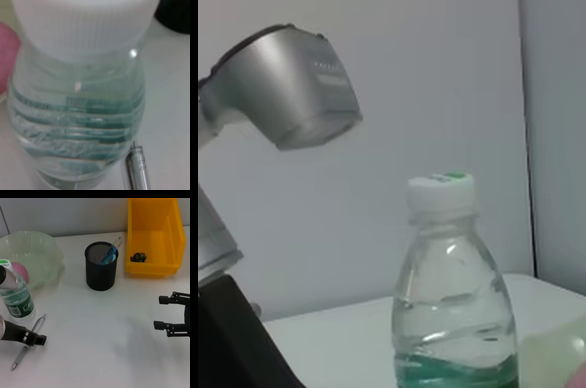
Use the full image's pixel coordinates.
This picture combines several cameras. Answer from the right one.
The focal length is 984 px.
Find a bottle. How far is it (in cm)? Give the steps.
Pixel: (457, 380)
Opposite edges: (394, 365), (517, 357)
Size in the image = √((517 - 394)² + (365 - 357)²) = 123 px
Actual size ≈ 5.9 cm
Depth = focal length × actual size / size in the image = 984 × 5.9 / 123 = 47.2 cm
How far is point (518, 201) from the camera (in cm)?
100.3
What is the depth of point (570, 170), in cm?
92.9
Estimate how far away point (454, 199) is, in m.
0.438
